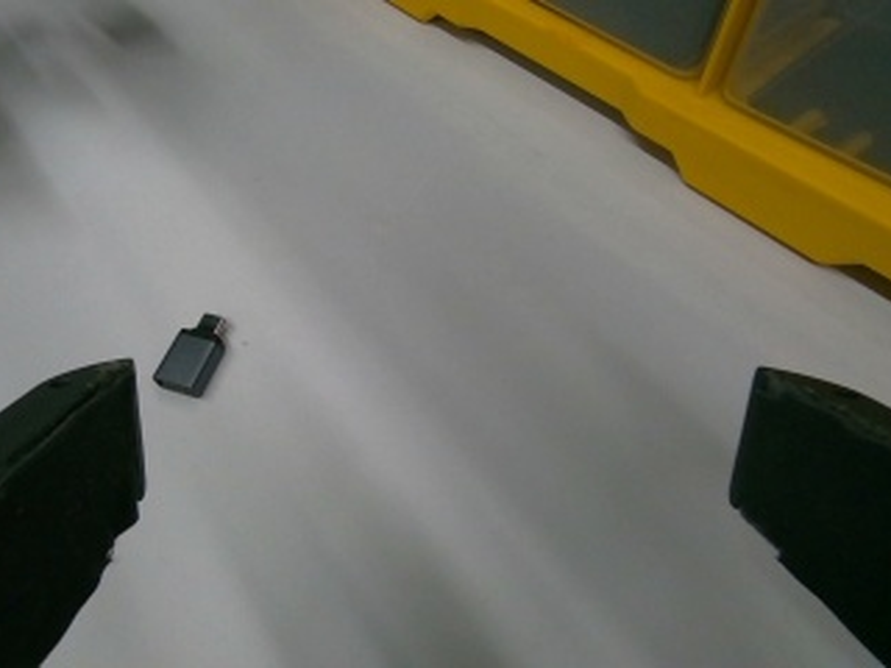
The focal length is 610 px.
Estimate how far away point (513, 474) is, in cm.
15.9
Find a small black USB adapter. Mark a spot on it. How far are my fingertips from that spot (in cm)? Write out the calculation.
Where the fingertips would meet: pixel (422, 369), depth ≈ 11.2 cm
Small black USB adapter: pixel (190, 366), depth ≈ 17.9 cm
Ahead = object depth - fingertip depth = 17.9 - 11.2 = 6.7 cm
Right of the fingertips ≈ -6.3 cm
Down from the fingertips ≈ 0.3 cm
Total distance = sqrt(ahead^2 + right^2 + down^2) = sqrt(6.7^2 + (-6.3)^2 + 0.3^2) = 9.2 cm
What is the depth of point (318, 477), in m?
0.163
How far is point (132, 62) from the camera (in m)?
0.283
